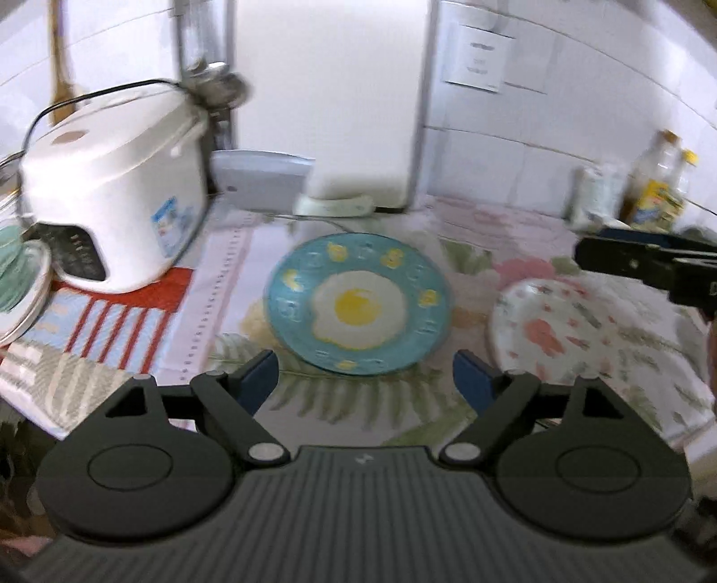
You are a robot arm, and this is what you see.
<question>Under 200 mm from the camera, the blue egg plate at column 359, row 303?</question>
<answer>No.</answer>
<question>Estimate how far the spot at pixel column 403, row 390 lies from the floral cloth at column 341, row 404 in the physical scene. In millimeters, please. Number only.</question>
<answer>62</answer>
<question>How far away from the viewer does the white floral plate at column 578, row 334 sit? In millimeters, please. Number only.</question>
<answer>339</answer>
<question>Could you tell me how far apart the spot at pixel column 568, row 275 and the blue egg plate at column 359, row 303 really are? In millimeters, please. Number only.</question>
<answer>325</answer>
<question>Out of the spot at pixel column 554, row 201 and the rice cooker at column 114, row 197, which is closer in?</question>
<answer>rice cooker at column 114, row 197</answer>
<question>Let me check the distance from the white floral plate at column 578, row 334 to the rice cooker at column 114, row 197. In millimeters, please. Number only.</question>
<answer>536</answer>
<question>Depth of the floral cloth at column 341, row 404 from the viewer? In millimeters, please. Number only.</question>
<answer>299</answer>
<question>Could you check which is nearer to the camera, the spot at pixel column 345, row 415 or the spot at pixel column 362, row 311?</question>
<answer>spot at pixel column 345, row 415</answer>
